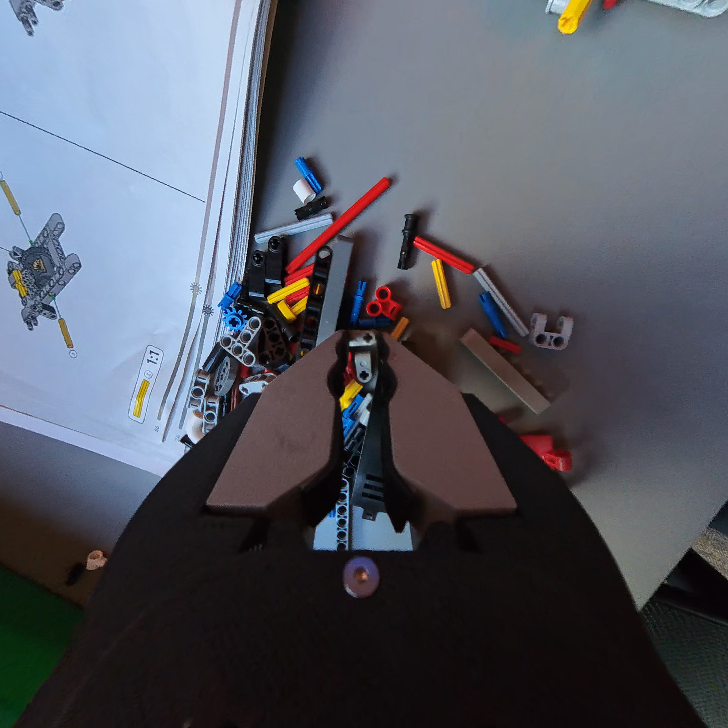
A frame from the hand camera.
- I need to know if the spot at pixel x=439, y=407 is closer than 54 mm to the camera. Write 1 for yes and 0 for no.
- 0
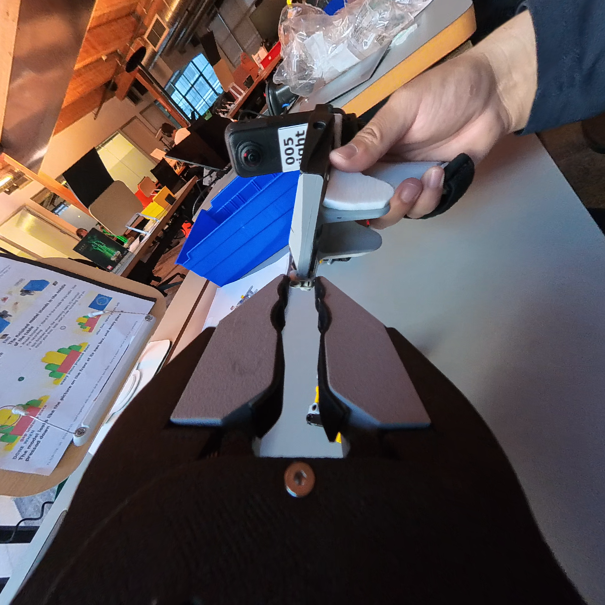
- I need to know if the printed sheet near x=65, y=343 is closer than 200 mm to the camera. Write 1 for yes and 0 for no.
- 0
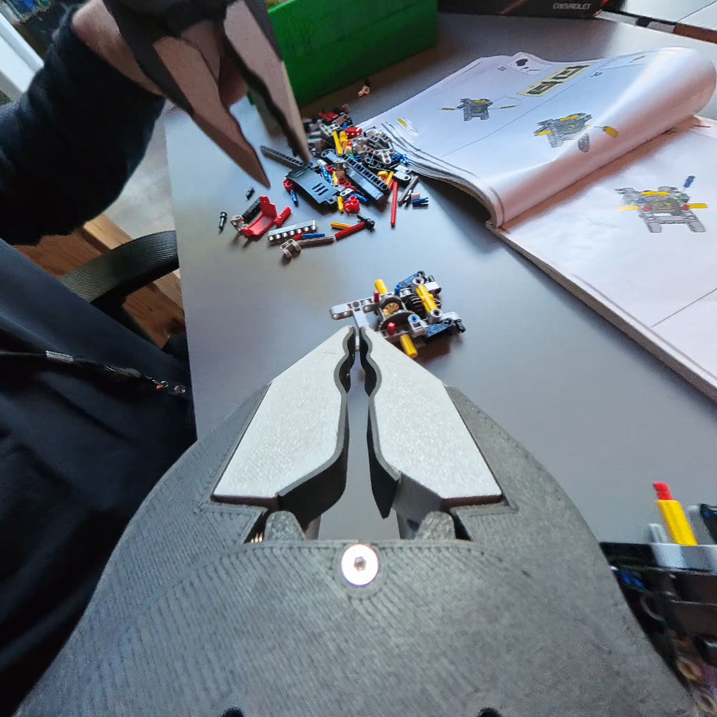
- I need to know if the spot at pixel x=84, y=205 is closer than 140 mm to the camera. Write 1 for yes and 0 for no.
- 0
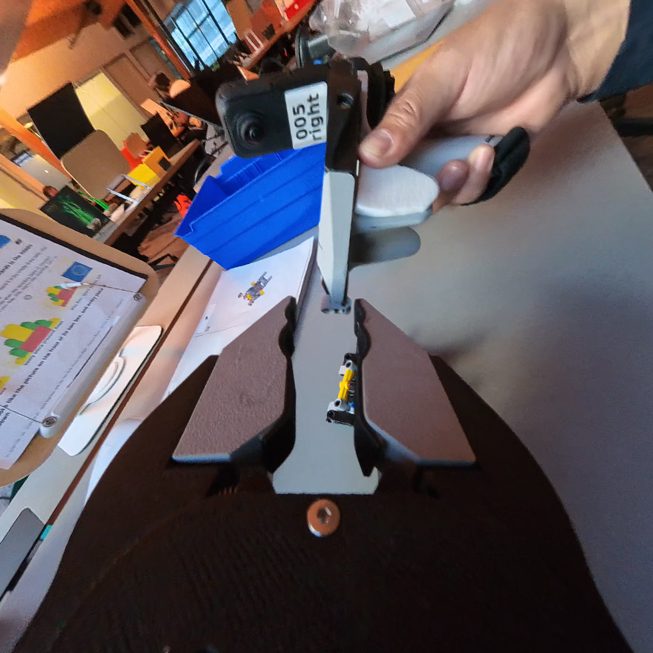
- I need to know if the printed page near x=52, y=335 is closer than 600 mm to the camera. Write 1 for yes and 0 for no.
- 1
